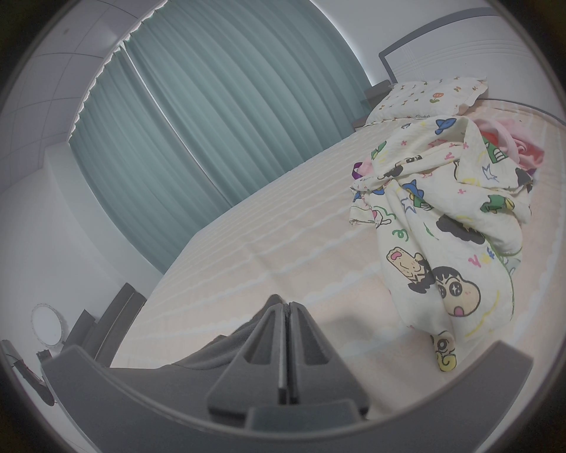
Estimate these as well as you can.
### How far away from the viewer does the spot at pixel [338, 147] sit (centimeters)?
77.5 centimeters.

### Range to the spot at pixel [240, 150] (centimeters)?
124.1 centimeters.

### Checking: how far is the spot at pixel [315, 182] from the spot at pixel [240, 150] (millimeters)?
1017 millimeters.

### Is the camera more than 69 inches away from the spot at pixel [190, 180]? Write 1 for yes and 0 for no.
0

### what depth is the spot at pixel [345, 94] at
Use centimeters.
103.6 centimeters.

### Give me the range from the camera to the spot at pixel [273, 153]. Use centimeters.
127.0 centimeters.

